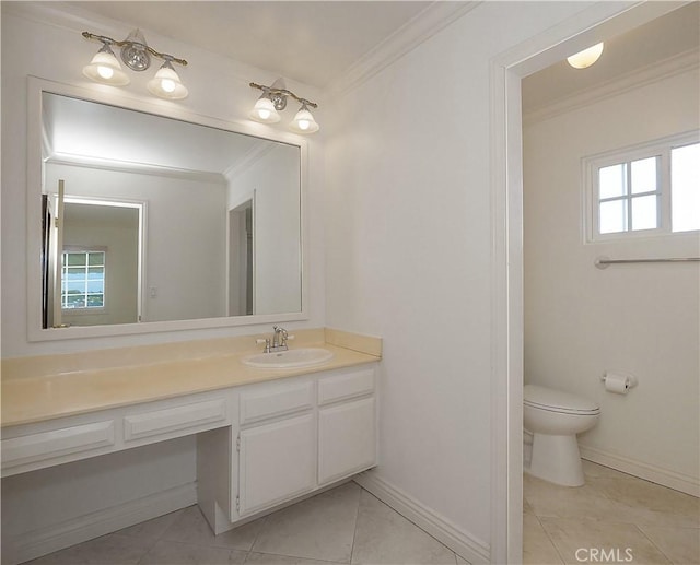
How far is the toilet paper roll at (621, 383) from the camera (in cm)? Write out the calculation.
Opposite edges: (602, 380), (636, 385)
Physical size ≈ 21.6 cm
Size in the image = √((636 - 602)² + (385 - 380)²) = 34 px
Focal length ≈ 380 px
Distance = focal length · physical size / size in the image = 380 · 21.6 / 34 = 241.4 cm
